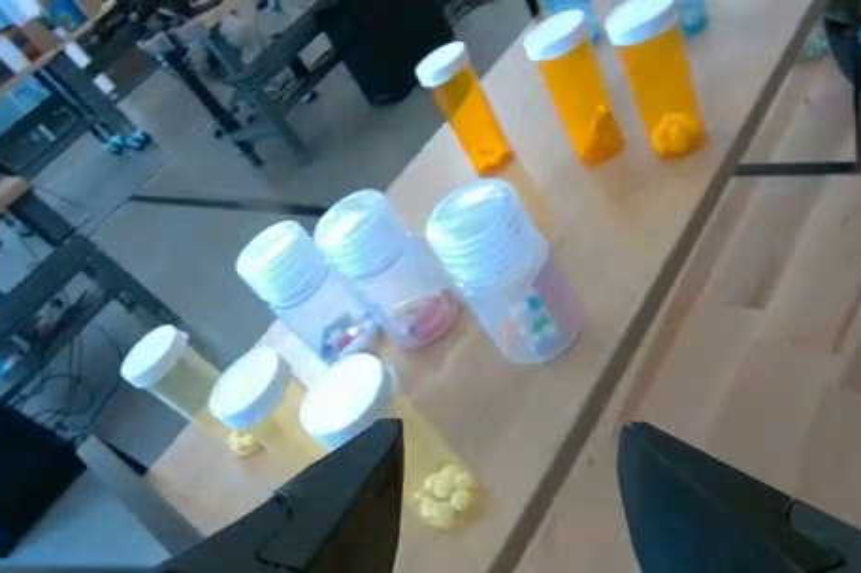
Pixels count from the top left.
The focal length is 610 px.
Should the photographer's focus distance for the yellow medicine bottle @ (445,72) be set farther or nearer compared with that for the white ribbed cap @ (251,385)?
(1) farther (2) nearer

1

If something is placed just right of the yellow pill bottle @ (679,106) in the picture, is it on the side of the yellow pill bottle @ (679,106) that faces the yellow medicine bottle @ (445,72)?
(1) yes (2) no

2

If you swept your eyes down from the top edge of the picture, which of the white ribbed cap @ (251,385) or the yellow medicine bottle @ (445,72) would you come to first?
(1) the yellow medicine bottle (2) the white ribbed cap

1

